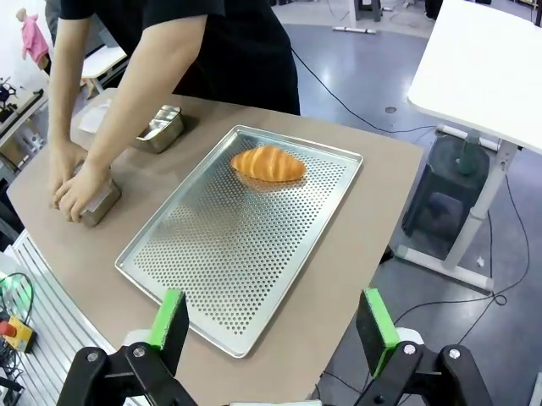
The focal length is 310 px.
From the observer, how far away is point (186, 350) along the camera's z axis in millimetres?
404

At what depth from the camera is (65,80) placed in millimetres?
582

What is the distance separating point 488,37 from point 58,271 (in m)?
1.524

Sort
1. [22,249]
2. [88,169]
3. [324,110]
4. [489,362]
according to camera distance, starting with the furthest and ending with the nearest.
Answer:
[324,110] > [489,362] > [22,249] > [88,169]

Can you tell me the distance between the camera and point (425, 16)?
121.78 inches

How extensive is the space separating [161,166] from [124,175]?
0.349 feet

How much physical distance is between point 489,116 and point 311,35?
2983 millimetres

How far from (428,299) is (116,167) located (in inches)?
50.65

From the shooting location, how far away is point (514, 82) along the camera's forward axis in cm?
62.8

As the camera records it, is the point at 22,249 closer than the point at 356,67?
Yes

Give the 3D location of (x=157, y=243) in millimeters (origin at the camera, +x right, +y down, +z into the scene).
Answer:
(-211, 63, 534)

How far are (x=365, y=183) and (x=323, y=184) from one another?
0.074 meters

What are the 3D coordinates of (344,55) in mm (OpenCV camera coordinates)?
(684, -1451, 2592)

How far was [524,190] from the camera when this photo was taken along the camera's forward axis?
4.390ft

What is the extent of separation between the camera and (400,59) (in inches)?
94.83

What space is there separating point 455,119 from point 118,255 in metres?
0.769

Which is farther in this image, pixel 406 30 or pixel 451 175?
pixel 406 30

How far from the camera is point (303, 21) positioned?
10.902ft

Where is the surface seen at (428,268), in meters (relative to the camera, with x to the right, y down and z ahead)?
(0.716, 0.273, 1.254)

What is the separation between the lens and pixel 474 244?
125.6 centimetres

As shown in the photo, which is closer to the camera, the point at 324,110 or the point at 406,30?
the point at 324,110

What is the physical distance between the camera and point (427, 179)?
1120 mm

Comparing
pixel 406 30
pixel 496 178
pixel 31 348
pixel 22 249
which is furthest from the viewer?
pixel 406 30
